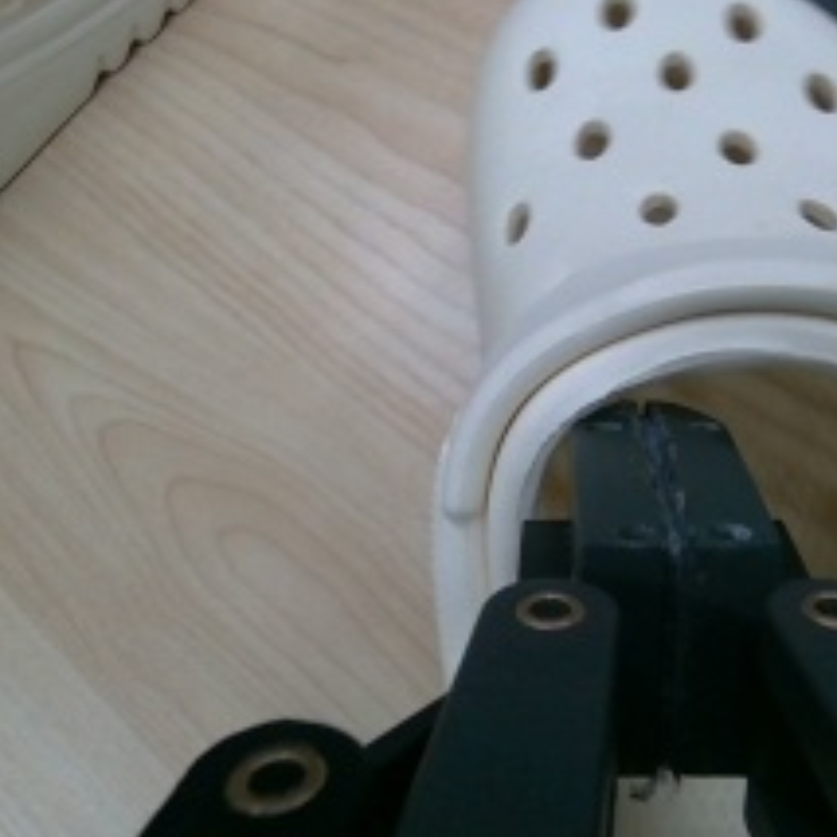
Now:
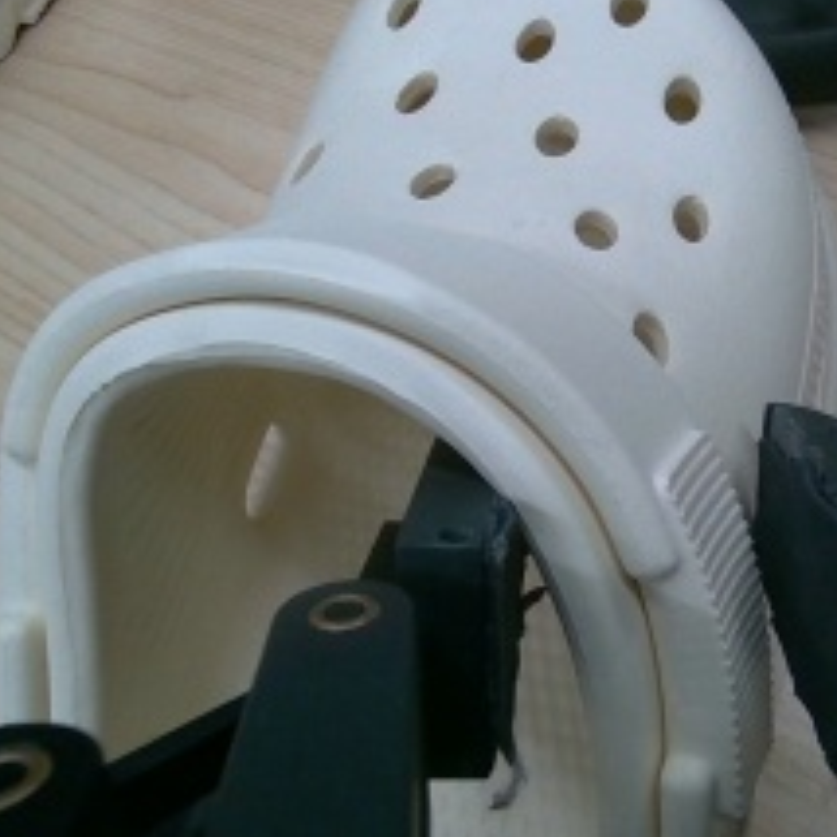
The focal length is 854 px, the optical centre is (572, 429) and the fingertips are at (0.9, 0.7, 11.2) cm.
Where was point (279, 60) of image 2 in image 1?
[431, 34]
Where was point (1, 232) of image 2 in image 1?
[173, 171]
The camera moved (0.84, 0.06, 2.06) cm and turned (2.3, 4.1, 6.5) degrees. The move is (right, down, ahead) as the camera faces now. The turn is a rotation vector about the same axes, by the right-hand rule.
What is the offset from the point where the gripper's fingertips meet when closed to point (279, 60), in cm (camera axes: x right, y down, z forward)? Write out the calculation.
In image 1: (431, 34)
Lens distortion: small
Without the rotation = (431, 34) rotated by (-2.3, -4.1, -6.5) degrees = (328, 91)
Disparity in x = 328 - 279 = 49 px
Pixels from centre = 328 - 572 = -244 px
Depth = (focal length * move right - pixels from centre * move ahead) / disparity = (854 * 0.84 - (-244) * 2.06) / 49 = (717.36 - (-502.64)) / 49 = 1220 / 49 = 24.9 cm
Right of the camera = (x - centre x) * depth / focal length = (279 - 572) * 24.9 / 854 = -8.5 cm
Down from the camera = (y - centre y) * depth / focal length = (60 - 429) * 24.9 / 854 = -10.8 cm
Offset = (right, down, depth) - fingertips = (-8.5, -10.8, 24.9) - (0.9, 0.7, 11.2) = (-9.4, -11.5, 13.7) cm
Between the fingers? no
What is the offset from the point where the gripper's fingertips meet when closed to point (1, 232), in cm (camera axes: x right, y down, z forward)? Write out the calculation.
In image 1: (173, 171)
Lens distortion: small
Without the rotation = (173, 171) rotated by (-2.3, -4.1, -6.5) degrees = (75, 250)
Disparity in x = 75 - 1 = 74 px
Pixels from centre = 75 - 572 = -497 px
Depth = (focal length * move right - pixels from centre * move ahead) / disparity = (854 * 0.84 - (-497) * 2.06) / 74 = (717.36 - (-1023.82)) / 74 = 1741.18 / 74 = 23.5 cm
Right of the camera ~ -15.9 cm
Down from the camera ~ -5.5 cm
Offset = (right, down, depth) - fingertips = (-15.9, -5.5, 23.5) - (0.9, 0.7, 11.2) = (-16.8, -6.2, 12.3) cm
Between the fingers? no
